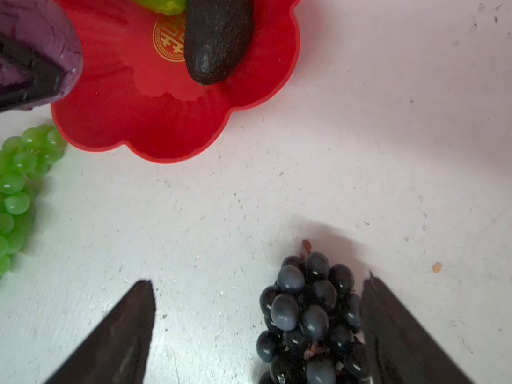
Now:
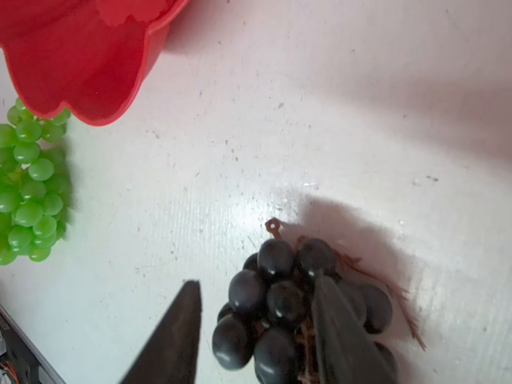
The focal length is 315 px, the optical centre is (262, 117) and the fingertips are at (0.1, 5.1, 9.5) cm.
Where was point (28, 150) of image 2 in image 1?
[17, 180]
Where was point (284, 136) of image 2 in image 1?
[281, 194]
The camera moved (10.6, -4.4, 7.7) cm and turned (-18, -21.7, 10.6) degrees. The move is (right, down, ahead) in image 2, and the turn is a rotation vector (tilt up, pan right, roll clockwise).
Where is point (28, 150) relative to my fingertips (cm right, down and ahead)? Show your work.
Match in image 1: (17, 180)
Lens distortion: small
Corrected for the turn = (17, 180) rotated by (18, 21.7, -10.6) degrees = (178, 103)
Shift in x = 178 - 28 = 150 px
Pixels from centre = 178 - 262 = -84 px
Depth = (focal length * move right - pixels from centre * move ahead) / shift = (315 * 10.6 - (-84) * 7.7) / 150 = (3339 - (-646.8)) / 150 = 3985.8 / 150 = 26.6 cm
Right of the camera ≈ -19.7 cm
Down from the camera ≈ 2.6 cm
Offset = (right, down, depth) - fingertips = (-19.7, 2.6, 26.6) - (0.1, 5.1, 9.5) = (-19.8, -2.5, 17.1) cm
If I closed now, would that point be between the fingertips? no
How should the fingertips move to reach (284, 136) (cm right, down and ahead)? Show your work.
Match in image 1: (281, 194)
Lens distortion: small
Corrected for the turn = (281, 194) rotated by (18, 21.7, -10.6) degrees = (414, 79)
Shift in x = 414 - 284 = 130 px
Pixels from centre = 414 - 262 = 152 px
Depth = (focal length * move right - pixels from centre * move ahead) / shift = (315 * 10.6 - 152 * 7.7) / 130 = (3339 - 1170.4) / 130 = 2168.6 / 130 = 16.7 cm
Right of the camera = (x - centre x) * depth / focal length = (284 - 262) * 16.7 / 315 = 1.2 cm
Down from the camera = (y - centre y) * depth / focal length = (136 - 117) * 16.7 / 315 = 1.0 cm
Offset = (right, down, depth) - fingertips = (1.2, 1.0, 16.7) - (0.1, 5.1, 9.5) = (1.1, -4.1, 7.2) cm
If I closed now, would that point be between the fingertips? no
